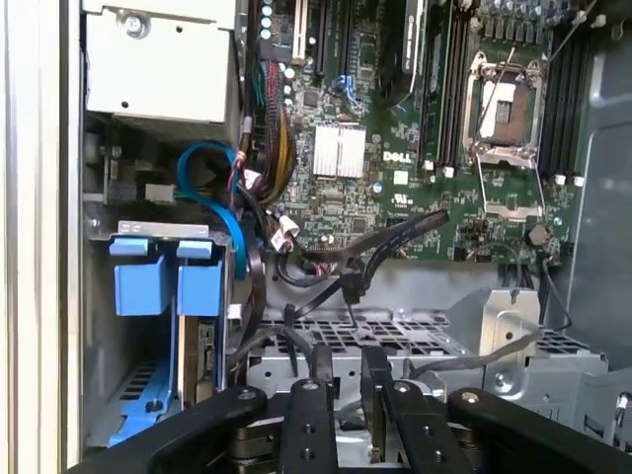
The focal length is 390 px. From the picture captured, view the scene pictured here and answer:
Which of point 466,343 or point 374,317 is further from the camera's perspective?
point 374,317

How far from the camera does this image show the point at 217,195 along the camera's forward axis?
0.28 meters

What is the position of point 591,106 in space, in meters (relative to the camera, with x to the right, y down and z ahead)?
(0.264, -0.130, 0.371)

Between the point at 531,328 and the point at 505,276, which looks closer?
the point at 531,328

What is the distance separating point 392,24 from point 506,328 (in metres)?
0.25

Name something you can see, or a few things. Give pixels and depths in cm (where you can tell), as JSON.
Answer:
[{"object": "blue cable", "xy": [230, 217]}, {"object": "cage", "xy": [395, 334], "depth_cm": 34.0}, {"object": "board", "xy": [386, 197], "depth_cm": 35.4}, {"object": "silver box", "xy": [159, 70], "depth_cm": 17.8}, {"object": "black wire", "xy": [395, 239]}, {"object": "disk", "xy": [200, 291], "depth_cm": 20.3}]

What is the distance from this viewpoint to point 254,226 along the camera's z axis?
26.5 cm

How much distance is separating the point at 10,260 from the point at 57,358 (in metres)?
0.05

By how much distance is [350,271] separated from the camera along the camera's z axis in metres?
0.33

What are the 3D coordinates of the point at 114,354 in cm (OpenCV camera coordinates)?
(-12.7, 7.1, 24.3)

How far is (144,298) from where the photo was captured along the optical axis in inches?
7.79

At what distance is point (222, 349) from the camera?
219 millimetres

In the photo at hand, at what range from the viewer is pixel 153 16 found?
176 mm

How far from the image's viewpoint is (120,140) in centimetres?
21.0

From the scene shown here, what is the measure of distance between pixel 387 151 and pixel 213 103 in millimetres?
200

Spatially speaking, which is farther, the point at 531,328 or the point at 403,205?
the point at 403,205

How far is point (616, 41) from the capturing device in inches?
14.08

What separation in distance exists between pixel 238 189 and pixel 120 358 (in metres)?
0.14
